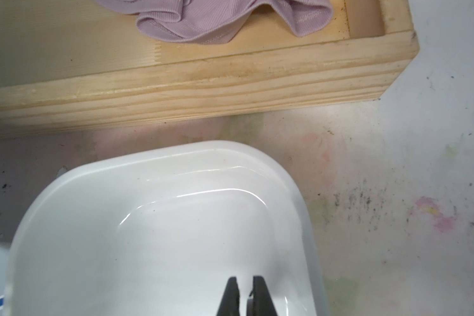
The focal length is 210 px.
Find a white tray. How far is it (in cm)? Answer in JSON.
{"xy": [135, 236], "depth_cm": 17.0}
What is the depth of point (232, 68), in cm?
13.7
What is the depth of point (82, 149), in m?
0.196
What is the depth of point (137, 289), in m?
0.164
